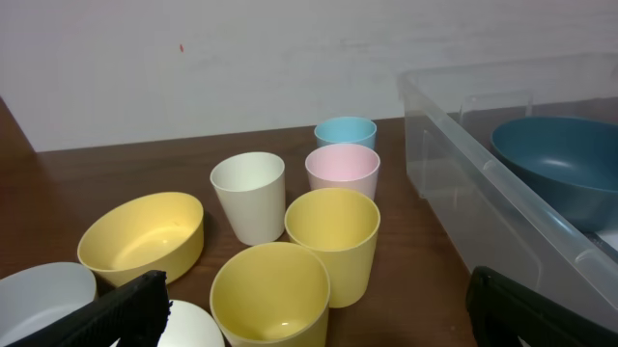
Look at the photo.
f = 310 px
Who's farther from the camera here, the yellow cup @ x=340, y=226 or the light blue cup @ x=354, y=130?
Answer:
the light blue cup
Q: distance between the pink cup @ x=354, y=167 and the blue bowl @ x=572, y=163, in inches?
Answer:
about 10.9 inches
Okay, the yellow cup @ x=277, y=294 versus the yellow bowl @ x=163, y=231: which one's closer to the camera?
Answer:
the yellow cup
